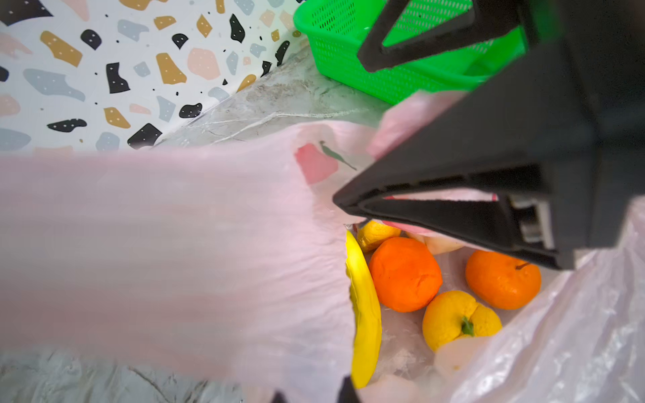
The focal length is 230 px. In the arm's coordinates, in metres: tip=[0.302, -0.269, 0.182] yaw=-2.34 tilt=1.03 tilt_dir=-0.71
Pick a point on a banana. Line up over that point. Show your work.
Banana: at (364, 306)
Going straight down, the gripper lands at: (332, 356)
Gap right in the picture: about 0.034 m
Gap up in the picture: about 0.037 m
Picture right, in the arm's axes = (cos(yaw), sin(yaw)) = (cos(-2.34), sin(-2.34)) = (-0.696, -0.718)
Picture up, in the arm's axes = (-sin(yaw), cos(yaw)) = (0.718, -0.696)
Move = gap right * picture right + gap up * picture up = 0.034 * (-0.696, -0.718) + 0.037 * (0.718, -0.696) = (0.003, -0.050) m
Target = tip + move = (0.302, -0.269) + (0.003, -0.050) = (0.305, -0.319) m
Length of the move = sqrt(0.003^2 + (-0.050)^2) = 0.050 m
Lined up before moving (within 0.02 m)? 0.050 >= 0.02, so no
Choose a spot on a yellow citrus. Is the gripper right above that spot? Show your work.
Yellow citrus: at (457, 319)
Going straight down, the gripper lands at: (332, 356)
Gap right in the picture: about 0.114 m
Gap up in the picture: about 0.024 m
Picture right, in the arm's axes = (cos(yaw), sin(yaw)) = (cos(-2.34), sin(-2.34)) = (-0.696, -0.718)
Picture up, in the arm's axes = (-sin(yaw), cos(yaw)) = (0.718, -0.696)
Move = gap right * picture right + gap up * picture up = 0.114 * (-0.696, -0.718) + 0.024 * (0.718, -0.696) = (-0.062, -0.099) m
Target = tip + move = (0.302, -0.269) + (-0.062, -0.099) = (0.240, -0.368) m
Length of the move = sqrt((-0.062)^2 + (-0.099)^2) = 0.117 m
Lined up (within 0.02 m)? 0.117 >= 0.02, so no
